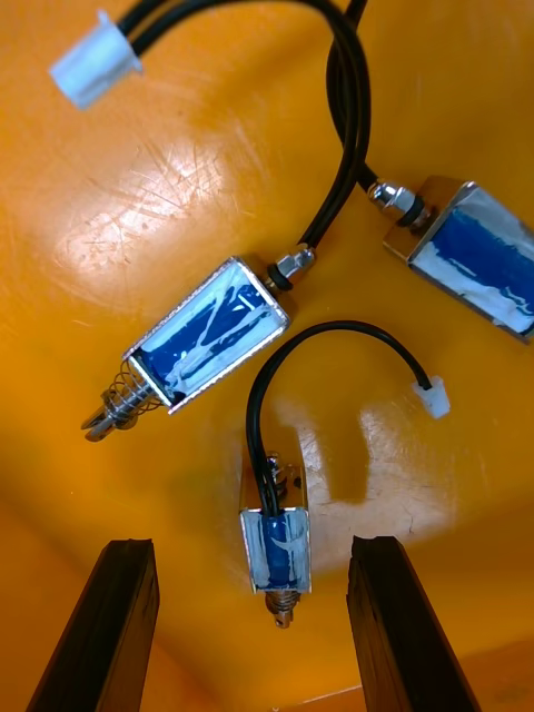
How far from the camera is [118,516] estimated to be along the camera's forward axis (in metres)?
0.121

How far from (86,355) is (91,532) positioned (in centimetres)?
5.7

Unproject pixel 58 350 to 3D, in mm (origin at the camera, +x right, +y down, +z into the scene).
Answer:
(-46, 1, 101)

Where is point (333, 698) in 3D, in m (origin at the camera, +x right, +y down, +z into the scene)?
(0.026, 0.121, 0.148)

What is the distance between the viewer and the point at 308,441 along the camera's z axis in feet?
0.350

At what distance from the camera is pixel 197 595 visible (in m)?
0.132

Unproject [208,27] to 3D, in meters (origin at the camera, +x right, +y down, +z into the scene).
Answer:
(-0.008, -0.054, 0.074)

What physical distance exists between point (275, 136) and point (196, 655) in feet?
0.519

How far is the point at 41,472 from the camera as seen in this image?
0.380ft

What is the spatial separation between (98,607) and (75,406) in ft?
0.146

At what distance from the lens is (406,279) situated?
89mm

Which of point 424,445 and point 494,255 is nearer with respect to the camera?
point 494,255

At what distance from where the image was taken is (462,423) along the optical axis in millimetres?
102

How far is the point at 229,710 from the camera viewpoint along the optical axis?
155 millimetres

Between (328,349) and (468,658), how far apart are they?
0.116 metres

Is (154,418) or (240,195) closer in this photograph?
(240,195)

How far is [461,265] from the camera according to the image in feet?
0.238

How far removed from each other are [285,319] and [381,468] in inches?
2.13

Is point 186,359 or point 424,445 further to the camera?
point 424,445

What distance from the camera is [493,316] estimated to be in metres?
0.076
